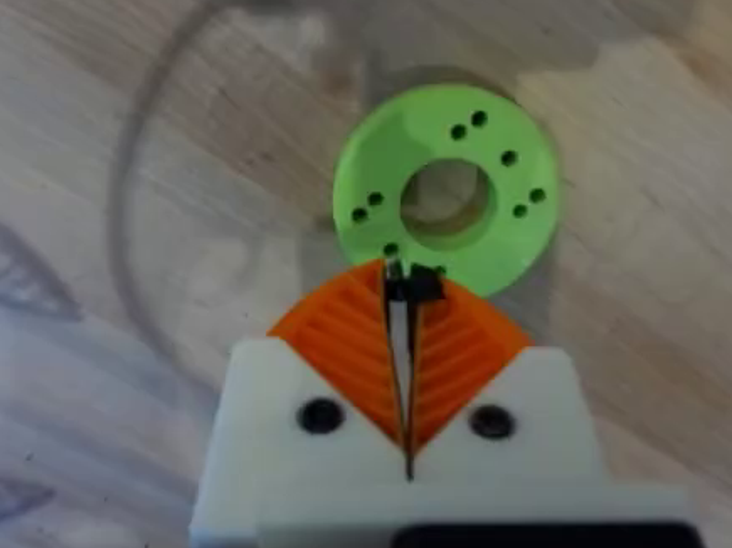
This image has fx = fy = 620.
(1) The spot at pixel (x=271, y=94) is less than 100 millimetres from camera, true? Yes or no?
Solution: no
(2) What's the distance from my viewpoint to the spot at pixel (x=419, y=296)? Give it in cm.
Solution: 18.2
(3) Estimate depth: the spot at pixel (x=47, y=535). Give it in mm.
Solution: 318
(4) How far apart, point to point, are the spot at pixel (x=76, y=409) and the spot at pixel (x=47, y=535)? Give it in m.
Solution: 0.080
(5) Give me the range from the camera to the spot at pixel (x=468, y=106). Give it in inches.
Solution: 8.5
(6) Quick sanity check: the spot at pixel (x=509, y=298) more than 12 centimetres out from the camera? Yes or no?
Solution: yes
